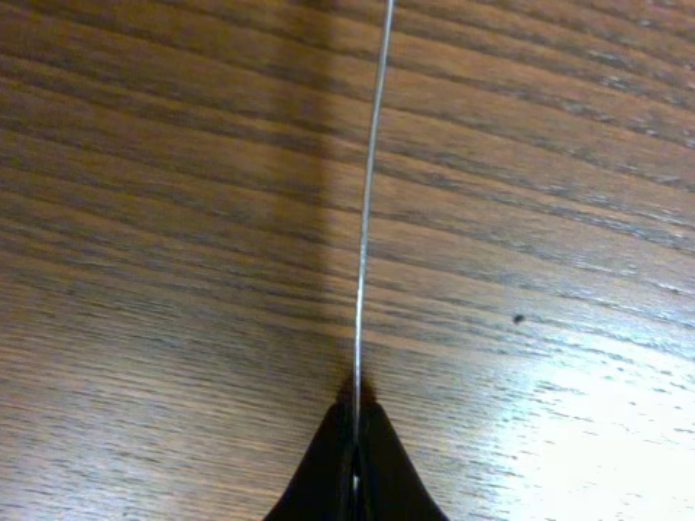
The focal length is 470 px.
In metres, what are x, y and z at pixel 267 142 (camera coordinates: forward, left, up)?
(0.077, 0.013, 0.019)

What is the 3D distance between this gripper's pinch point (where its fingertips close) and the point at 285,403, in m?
0.015

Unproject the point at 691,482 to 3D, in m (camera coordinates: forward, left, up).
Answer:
(0.102, -0.077, -0.050)

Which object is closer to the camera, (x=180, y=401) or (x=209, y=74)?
(x=209, y=74)

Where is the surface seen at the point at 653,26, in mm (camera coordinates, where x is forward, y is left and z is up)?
(68, -46, 35)

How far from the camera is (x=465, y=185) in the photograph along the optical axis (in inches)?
3.08

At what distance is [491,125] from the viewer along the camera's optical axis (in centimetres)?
7.4

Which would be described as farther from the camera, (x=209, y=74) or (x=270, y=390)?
(x=270, y=390)

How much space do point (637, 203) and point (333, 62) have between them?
0.183 ft

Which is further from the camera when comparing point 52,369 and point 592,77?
point 52,369

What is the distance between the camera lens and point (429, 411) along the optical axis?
96 mm

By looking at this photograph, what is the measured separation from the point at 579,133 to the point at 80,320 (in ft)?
0.314

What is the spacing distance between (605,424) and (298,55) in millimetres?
93

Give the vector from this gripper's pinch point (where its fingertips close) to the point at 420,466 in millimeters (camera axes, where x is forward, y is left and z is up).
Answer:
(7, -14, -11)

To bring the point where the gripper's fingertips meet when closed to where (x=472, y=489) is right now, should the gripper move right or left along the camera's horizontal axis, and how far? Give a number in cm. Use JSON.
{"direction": "right", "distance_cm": 2.6}

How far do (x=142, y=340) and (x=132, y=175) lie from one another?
0.106ft

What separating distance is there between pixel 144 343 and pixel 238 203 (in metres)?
0.035

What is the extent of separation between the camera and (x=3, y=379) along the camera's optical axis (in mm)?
97

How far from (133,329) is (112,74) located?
4.6 cm

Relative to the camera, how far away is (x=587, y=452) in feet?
0.325

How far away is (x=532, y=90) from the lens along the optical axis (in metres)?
0.072

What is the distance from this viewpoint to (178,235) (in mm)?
84

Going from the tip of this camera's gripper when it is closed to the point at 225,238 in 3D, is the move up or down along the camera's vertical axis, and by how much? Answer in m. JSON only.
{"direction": "up", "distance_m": 0.038}

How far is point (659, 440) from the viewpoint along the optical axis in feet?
0.319

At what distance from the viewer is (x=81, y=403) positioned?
0.323 ft
